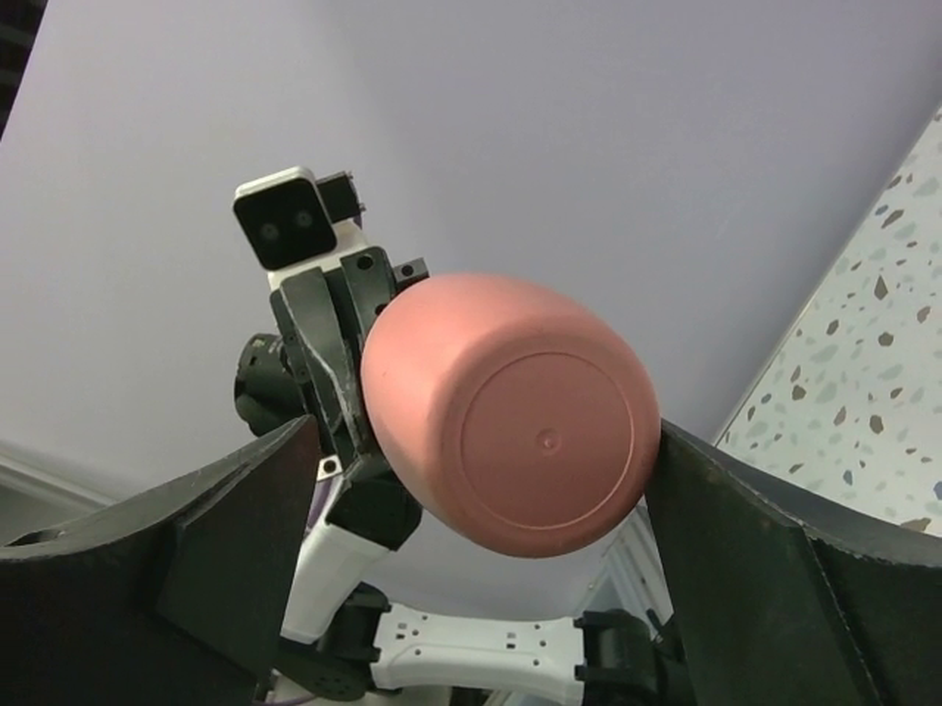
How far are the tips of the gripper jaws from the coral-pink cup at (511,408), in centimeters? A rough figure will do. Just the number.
3

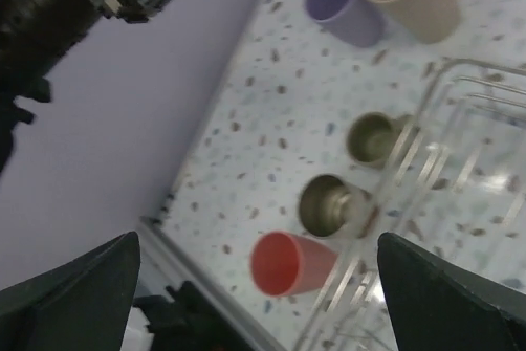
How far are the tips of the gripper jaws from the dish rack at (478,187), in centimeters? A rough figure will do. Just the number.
39

